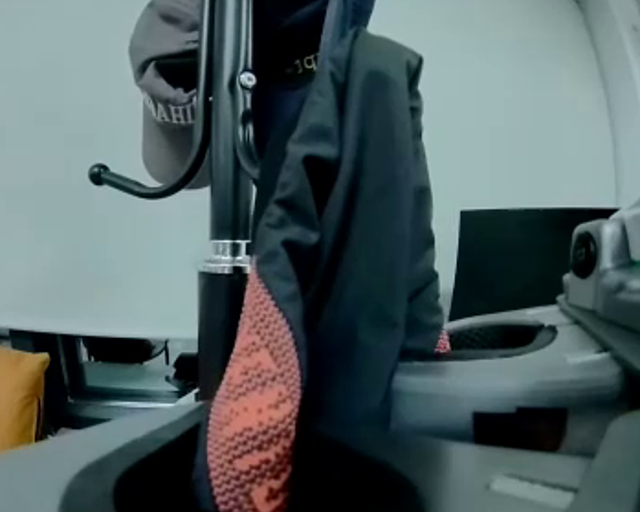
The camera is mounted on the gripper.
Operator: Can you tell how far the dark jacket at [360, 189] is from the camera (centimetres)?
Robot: 11.5 centimetres
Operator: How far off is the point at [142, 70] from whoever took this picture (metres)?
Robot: 0.180 metres
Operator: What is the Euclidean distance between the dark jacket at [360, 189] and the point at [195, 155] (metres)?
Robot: 0.137 metres
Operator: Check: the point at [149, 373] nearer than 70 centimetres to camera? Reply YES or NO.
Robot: NO
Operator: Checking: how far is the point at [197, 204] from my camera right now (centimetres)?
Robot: 52.4 centimetres
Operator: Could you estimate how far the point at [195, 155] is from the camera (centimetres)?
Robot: 18.5 centimetres
